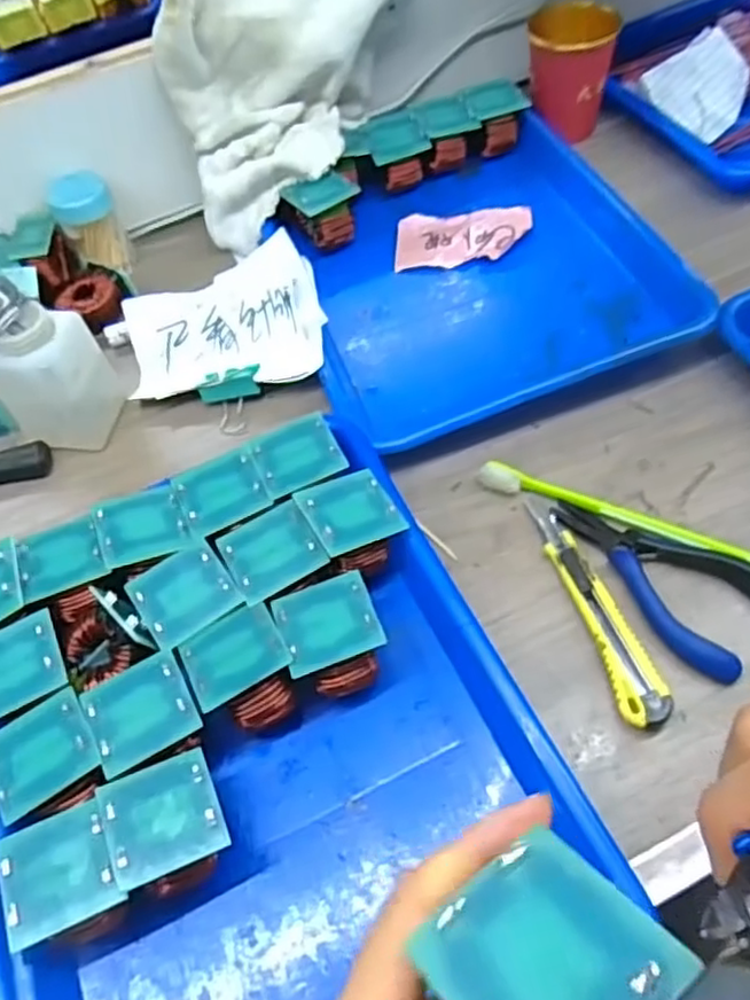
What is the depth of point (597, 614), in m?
0.384
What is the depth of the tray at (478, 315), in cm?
53.7
